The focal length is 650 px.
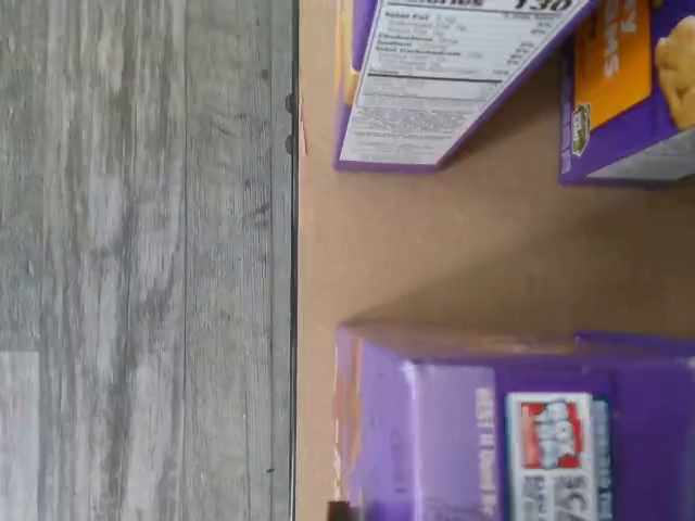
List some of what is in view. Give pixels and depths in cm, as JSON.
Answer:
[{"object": "brown board", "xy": [433, 250], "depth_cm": 30.4}]

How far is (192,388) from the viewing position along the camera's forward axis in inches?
14.15

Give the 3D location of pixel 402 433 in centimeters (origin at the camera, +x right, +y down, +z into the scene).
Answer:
(0.7, 2.7, 10.8)

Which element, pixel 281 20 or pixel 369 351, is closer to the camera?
pixel 369 351

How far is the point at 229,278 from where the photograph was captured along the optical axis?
364 millimetres

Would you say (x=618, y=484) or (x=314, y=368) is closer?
(x=618, y=484)

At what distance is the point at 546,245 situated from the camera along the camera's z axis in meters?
0.307

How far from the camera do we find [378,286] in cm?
30.2

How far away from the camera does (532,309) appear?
0.305 meters

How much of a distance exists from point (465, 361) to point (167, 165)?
0.299 meters

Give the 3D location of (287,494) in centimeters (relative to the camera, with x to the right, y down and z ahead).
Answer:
(-3.8, 12.2, 36.2)

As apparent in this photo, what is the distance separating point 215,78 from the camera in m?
0.369

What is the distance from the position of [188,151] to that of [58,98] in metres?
0.075

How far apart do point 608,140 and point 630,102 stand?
20 millimetres

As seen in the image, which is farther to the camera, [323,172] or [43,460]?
[43,460]

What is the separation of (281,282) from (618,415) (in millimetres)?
280

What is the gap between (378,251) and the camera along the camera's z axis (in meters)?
0.302

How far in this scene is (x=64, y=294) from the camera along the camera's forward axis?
0.355 m
